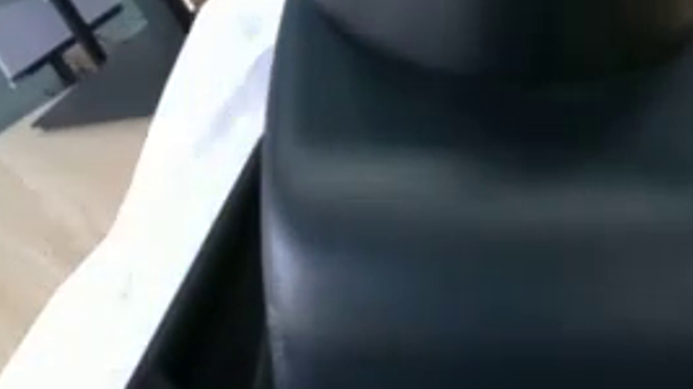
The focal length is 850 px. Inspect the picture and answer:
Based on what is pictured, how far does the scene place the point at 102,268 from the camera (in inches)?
15.26

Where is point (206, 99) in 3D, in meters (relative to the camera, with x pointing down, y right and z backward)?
(-0.046, -0.066, -0.416)

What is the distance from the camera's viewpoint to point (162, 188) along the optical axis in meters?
0.398

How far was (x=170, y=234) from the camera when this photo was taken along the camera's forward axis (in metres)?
0.396

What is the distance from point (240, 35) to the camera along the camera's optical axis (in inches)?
16.85

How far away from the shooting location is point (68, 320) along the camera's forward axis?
376 millimetres

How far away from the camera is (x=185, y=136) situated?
40.7cm

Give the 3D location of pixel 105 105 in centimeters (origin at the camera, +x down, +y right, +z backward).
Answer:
(-8.3, -22.0, -79.9)

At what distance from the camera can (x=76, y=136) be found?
2.522 ft

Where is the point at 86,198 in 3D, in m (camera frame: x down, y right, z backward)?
(0.003, -0.190, -0.646)

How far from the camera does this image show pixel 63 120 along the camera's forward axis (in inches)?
32.47

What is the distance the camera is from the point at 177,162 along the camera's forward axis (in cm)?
40.4
